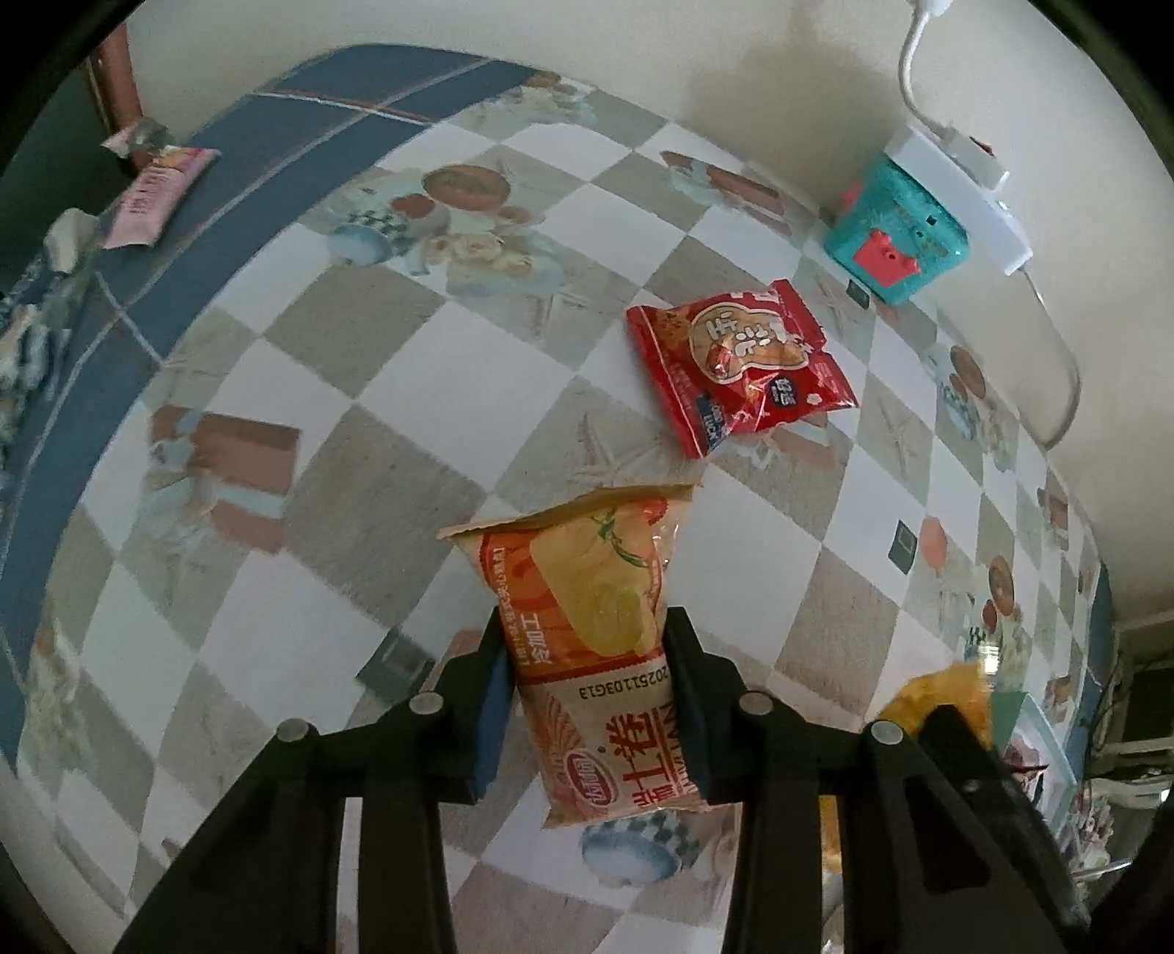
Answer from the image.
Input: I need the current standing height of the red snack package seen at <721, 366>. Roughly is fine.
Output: roughly 4 centimetres
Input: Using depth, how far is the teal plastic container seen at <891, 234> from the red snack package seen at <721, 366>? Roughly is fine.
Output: roughly 19 centimetres
